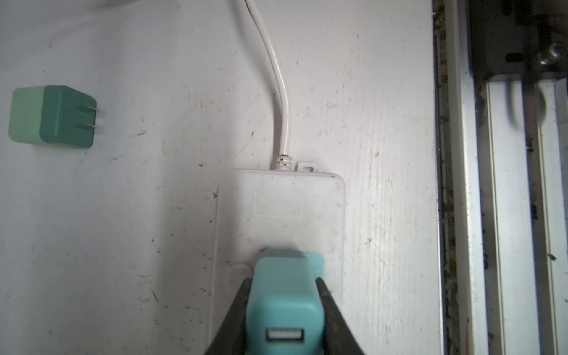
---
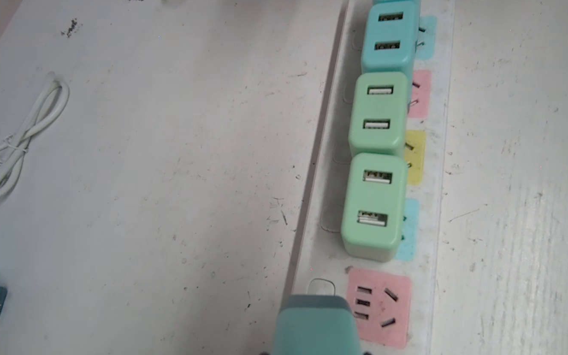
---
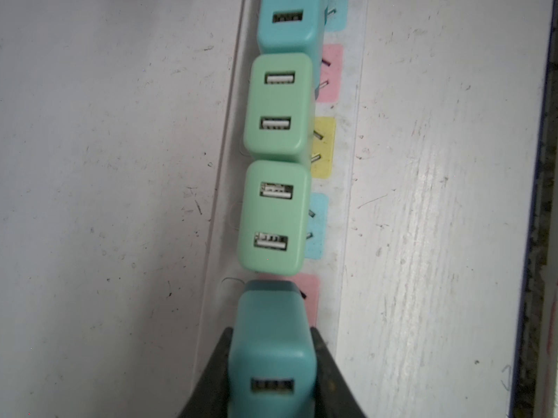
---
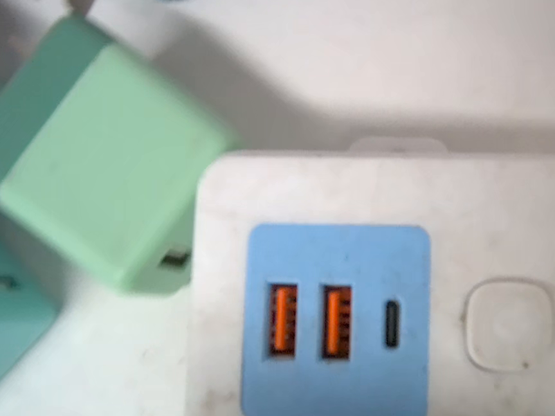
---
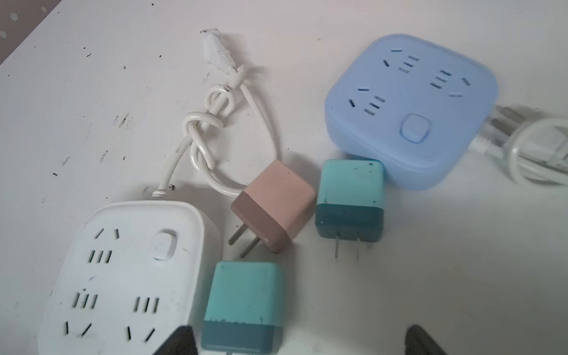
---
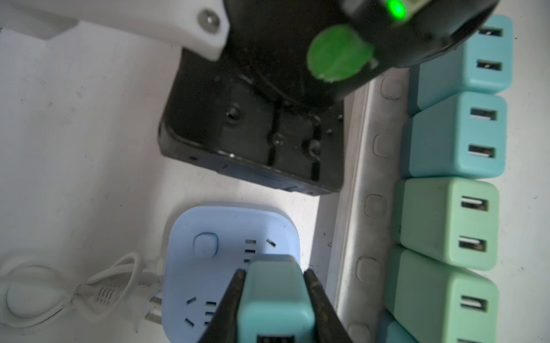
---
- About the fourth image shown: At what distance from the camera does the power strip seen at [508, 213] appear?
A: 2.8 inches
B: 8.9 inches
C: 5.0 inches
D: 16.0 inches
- A: 2.8 inches
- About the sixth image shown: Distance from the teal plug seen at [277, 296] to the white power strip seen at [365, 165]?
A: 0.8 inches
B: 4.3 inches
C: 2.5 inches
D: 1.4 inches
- B: 4.3 inches
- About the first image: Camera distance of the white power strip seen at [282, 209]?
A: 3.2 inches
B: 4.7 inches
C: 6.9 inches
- B: 4.7 inches
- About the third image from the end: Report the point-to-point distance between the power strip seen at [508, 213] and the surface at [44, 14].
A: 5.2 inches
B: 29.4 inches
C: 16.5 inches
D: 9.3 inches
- A: 5.2 inches
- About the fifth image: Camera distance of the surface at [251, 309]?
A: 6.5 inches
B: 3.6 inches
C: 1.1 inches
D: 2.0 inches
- A: 6.5 inches
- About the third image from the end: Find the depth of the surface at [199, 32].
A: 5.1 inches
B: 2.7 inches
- A: 5.1 inches
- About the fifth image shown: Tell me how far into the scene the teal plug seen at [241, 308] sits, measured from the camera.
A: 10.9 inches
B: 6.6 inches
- B: 6.6 inches
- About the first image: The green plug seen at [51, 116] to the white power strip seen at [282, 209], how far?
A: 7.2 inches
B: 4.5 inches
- A: 7.2 inches
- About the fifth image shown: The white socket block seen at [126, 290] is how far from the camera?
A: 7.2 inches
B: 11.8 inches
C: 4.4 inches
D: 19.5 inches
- A: 7.2 inches
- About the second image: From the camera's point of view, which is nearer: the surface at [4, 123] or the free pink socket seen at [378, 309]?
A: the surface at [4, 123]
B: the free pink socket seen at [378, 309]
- B: the free pink socket seen at [378, 309]
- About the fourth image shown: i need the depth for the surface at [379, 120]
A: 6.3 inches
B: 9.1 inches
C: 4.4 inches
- C: 4.4 inches
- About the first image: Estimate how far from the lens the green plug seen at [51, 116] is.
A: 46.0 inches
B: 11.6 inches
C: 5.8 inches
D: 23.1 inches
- C: 5.8 inches
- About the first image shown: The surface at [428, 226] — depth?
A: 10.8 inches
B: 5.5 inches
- B: 5.5 inches
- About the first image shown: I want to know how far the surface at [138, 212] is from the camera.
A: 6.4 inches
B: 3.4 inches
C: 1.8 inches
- A: 6.4 inches
